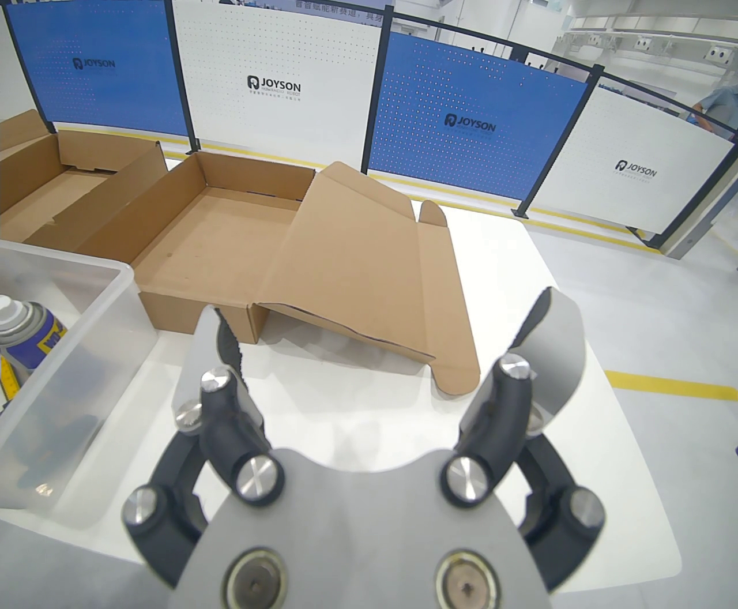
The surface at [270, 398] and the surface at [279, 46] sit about 7.8 ft from each other.
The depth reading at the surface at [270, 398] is 0.9 ft.
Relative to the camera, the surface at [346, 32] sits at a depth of 5.6 ft.
